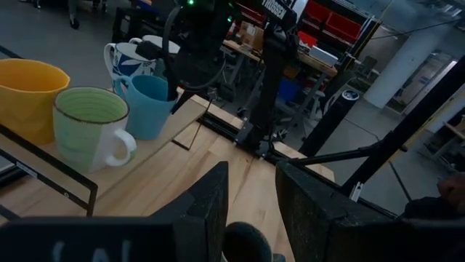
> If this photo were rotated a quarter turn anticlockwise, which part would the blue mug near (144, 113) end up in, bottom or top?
bottom
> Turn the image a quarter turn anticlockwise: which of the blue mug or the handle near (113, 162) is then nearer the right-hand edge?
the handle
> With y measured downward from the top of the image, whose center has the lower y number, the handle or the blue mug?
the blue mug
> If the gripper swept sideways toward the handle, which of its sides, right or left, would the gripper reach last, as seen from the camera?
left
